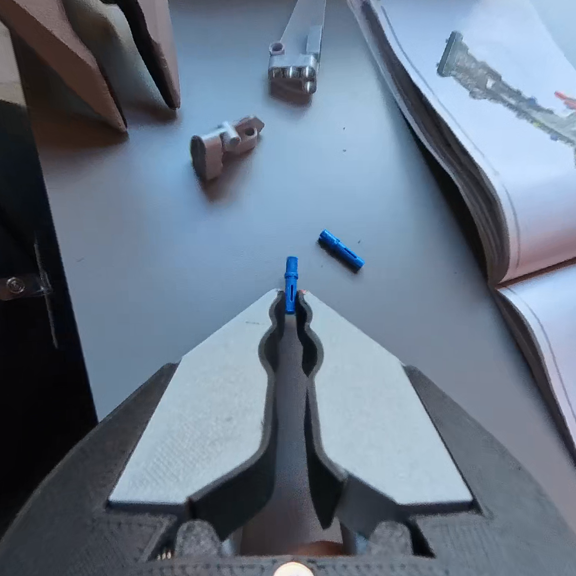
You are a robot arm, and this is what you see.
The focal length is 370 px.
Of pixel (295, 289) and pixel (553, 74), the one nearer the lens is pixel (295, 289).
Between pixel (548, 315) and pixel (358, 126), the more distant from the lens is pixel (358, 126).
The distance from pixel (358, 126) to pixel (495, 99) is 0.075 m.
